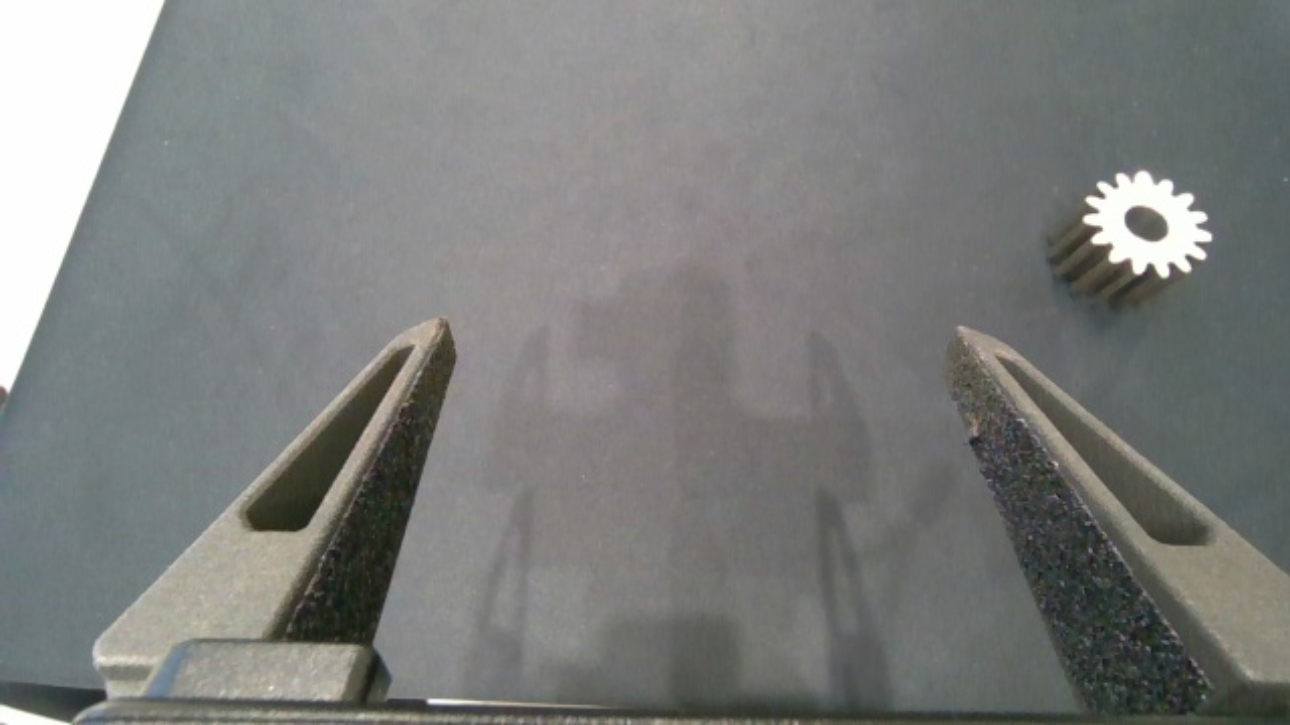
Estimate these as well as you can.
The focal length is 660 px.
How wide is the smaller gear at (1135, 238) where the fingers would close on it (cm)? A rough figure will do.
4
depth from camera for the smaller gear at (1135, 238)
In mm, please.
226
